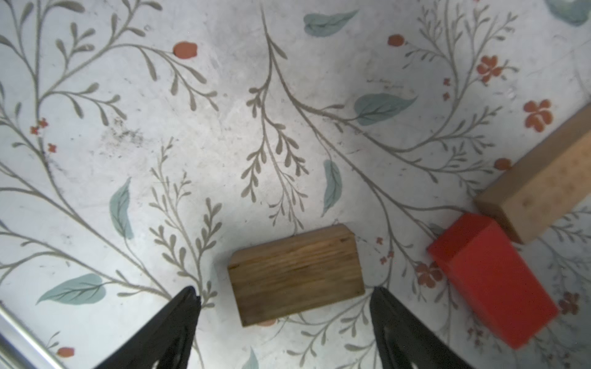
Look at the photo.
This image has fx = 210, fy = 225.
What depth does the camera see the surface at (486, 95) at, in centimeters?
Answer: 10.5 centimeters
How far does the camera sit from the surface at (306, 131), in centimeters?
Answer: 10.1 centimeters
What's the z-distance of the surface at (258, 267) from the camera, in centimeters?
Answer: 9.2 centimeters
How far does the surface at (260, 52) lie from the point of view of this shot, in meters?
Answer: 0.097 meters
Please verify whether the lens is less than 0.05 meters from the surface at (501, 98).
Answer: no
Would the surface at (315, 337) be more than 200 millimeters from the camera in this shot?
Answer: no
